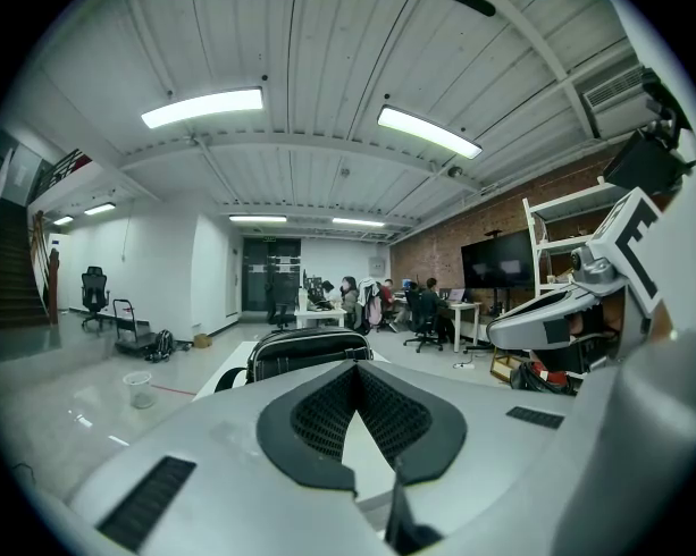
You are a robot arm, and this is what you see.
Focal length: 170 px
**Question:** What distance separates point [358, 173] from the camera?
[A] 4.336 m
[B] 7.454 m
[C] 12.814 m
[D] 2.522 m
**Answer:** D

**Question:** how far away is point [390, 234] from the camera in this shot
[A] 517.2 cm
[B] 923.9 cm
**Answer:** A

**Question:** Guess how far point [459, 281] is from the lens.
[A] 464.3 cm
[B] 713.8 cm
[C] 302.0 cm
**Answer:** C

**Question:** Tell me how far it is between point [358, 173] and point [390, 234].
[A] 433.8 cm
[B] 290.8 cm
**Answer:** B

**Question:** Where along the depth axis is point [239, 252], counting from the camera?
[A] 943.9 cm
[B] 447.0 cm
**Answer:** B

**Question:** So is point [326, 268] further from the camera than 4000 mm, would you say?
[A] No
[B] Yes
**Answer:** B

